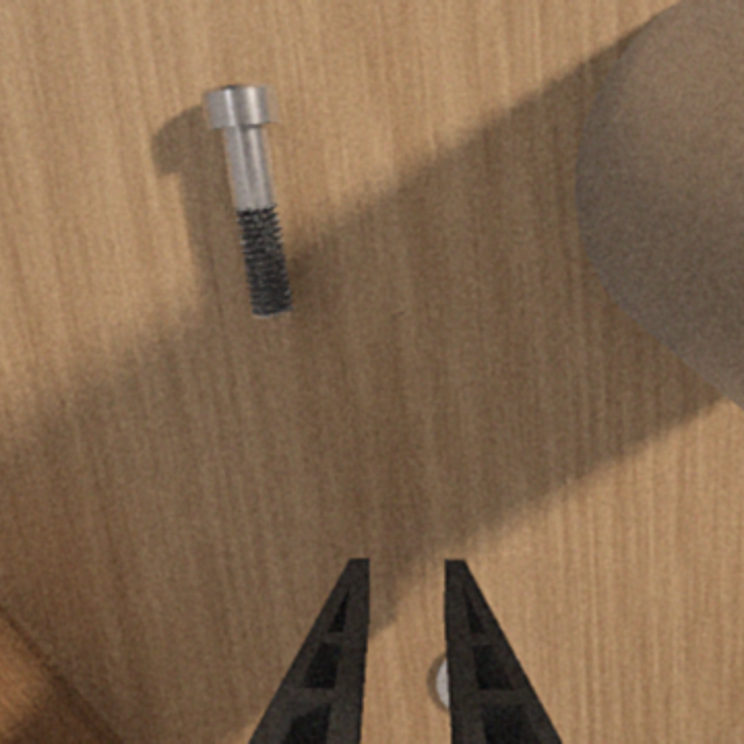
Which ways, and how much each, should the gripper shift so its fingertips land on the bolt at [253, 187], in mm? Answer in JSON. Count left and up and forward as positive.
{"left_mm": 25, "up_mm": 74, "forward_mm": 1}
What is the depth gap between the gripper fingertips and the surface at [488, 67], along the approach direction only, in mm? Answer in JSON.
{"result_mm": 11}
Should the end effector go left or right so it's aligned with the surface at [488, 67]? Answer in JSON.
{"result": "right"}
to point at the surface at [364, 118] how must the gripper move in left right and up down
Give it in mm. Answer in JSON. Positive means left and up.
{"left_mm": 8, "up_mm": 85}
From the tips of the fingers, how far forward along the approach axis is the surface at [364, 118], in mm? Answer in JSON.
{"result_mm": 11}
